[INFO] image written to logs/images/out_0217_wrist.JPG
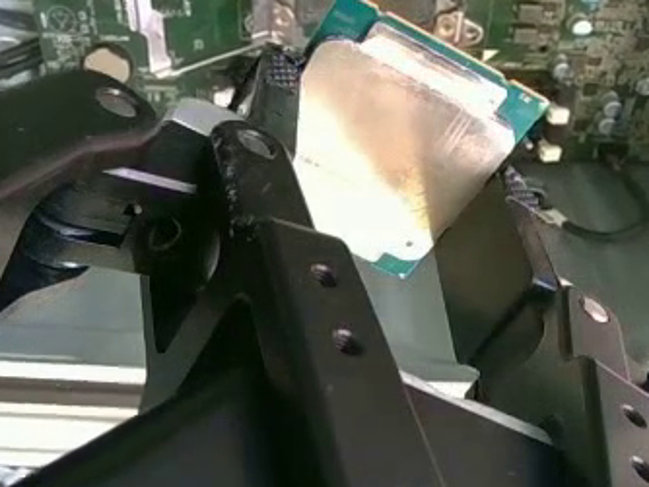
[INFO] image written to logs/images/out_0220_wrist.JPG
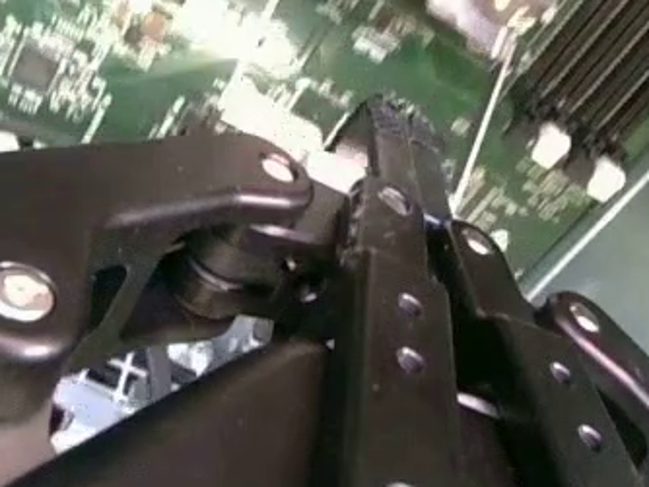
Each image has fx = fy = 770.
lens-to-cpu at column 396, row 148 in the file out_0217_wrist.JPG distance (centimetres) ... 14
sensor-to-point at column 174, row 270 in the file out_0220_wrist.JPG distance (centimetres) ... 11
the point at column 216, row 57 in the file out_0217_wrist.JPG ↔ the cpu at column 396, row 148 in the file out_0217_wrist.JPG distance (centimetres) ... 21
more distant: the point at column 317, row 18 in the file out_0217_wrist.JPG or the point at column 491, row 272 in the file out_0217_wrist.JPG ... point at column 317, row 18 in the file out_0217_wrist.JPG
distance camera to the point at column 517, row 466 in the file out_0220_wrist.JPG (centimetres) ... 9
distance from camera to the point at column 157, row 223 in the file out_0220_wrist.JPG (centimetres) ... 9
